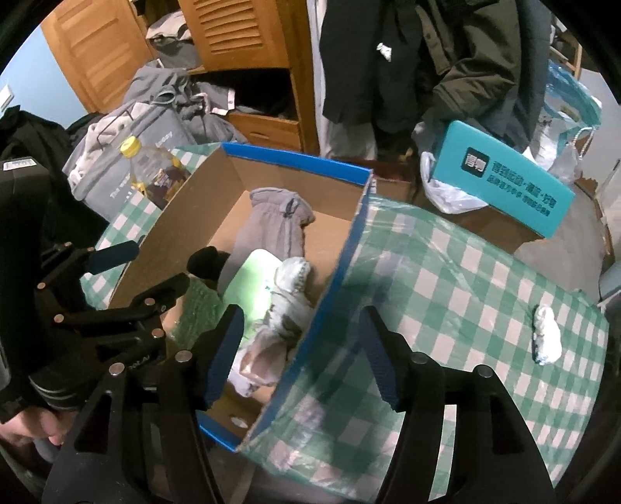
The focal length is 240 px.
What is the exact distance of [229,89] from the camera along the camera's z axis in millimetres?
788

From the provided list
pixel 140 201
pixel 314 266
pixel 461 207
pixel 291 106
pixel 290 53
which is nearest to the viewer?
pixel 314 266

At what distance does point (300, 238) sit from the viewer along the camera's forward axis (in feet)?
1.029

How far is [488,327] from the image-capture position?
246 mm

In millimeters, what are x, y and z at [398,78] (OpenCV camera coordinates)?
(200, -352, 365)

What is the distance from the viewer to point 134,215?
0.430 metres

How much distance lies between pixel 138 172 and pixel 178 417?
1.102ft

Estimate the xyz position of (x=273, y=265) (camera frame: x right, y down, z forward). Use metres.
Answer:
(-0.032, 0.017, 0.284)

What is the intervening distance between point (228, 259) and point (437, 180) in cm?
41.9

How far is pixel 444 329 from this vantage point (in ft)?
0.839

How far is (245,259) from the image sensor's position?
28.4 centimetres

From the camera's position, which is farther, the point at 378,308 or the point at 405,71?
the point at 405,71

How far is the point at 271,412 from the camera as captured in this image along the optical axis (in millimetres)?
185

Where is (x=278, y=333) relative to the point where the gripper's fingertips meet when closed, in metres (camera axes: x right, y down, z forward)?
(-0.023, 0.042, 0.090)

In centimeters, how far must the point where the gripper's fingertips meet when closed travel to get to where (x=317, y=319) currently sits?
7.8

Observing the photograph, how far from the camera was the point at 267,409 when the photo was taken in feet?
0.505

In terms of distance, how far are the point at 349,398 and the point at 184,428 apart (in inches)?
9.30

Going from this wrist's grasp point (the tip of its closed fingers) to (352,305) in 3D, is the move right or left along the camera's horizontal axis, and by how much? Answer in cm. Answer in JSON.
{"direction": "right", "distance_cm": 6.2}

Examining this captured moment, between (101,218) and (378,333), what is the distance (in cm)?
70.0

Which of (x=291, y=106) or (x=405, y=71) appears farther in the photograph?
(x=291, y=106)

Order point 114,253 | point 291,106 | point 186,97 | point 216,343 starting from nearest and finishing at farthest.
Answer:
1. point 216,343
2. point 114,253
3. point 186,97
4. point 291,106

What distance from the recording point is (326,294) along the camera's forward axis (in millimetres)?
192

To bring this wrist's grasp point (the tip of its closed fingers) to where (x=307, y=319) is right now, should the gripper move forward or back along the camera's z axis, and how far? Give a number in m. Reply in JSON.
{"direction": "forward", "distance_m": 0.097}

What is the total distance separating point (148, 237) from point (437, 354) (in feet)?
1.280

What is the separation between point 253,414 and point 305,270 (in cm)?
18.5

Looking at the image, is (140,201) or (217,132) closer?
(140,201)

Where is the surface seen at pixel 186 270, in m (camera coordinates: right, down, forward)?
(-0.174, 0.031, 0.335)
